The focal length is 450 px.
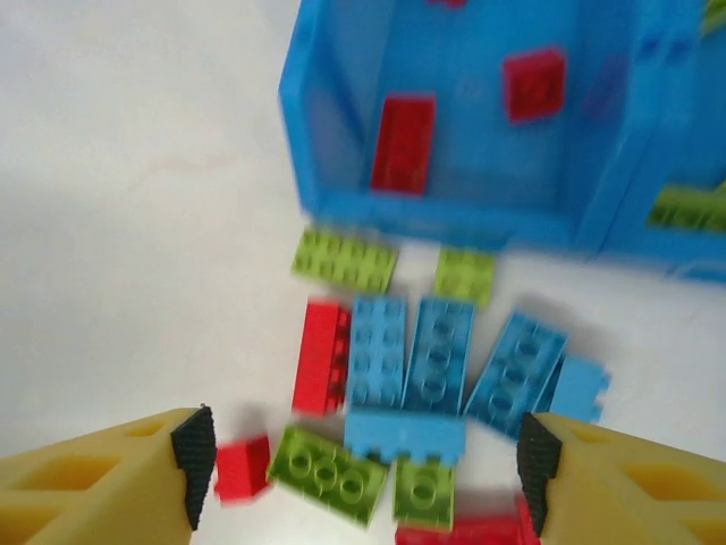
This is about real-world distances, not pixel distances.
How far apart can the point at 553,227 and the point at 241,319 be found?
7.82 inches

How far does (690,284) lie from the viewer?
24.6 cm

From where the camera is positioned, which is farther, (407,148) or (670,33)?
(407,148)

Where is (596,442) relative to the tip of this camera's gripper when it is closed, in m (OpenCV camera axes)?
(0.039, -0.004, -0.018)

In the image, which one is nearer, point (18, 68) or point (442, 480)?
point (442, 480)

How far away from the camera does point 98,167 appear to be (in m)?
0.346

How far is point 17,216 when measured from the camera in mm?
352

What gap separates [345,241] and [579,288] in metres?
0.142

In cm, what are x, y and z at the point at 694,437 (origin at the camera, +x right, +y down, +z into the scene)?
(17.6, 8.7, 23.3)

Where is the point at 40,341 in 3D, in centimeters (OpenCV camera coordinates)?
(-23.6, 5.0, 32.5)

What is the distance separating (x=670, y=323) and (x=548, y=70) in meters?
0.158

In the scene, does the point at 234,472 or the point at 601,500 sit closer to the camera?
the point at 601,500

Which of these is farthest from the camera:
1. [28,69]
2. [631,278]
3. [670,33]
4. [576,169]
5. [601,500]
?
[28,69]

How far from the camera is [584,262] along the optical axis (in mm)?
260

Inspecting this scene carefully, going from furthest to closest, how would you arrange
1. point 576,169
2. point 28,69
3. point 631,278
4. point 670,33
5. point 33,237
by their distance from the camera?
1. point 28,69
2. point 33,237
3. point 631,278
4. point 576,169
5. point 670,33

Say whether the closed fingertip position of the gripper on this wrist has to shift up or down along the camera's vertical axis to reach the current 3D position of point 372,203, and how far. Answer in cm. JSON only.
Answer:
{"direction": "up", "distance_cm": 7.0}

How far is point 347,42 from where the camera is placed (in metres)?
0.239

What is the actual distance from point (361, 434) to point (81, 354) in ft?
0.712

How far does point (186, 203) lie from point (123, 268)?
0.066 metres

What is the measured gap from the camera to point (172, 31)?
1.177 feet

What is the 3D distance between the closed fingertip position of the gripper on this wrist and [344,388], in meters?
0.167

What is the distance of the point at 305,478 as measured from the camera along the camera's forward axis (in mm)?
249

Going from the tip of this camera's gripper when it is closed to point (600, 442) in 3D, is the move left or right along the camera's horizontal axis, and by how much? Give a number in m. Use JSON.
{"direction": "right", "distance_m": 0.040}

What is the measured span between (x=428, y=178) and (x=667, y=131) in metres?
0.143

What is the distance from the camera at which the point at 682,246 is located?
20.3 cm

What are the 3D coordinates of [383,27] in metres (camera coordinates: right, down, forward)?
(0.016, -0.167, 0.302)

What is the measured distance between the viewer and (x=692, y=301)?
0.245m
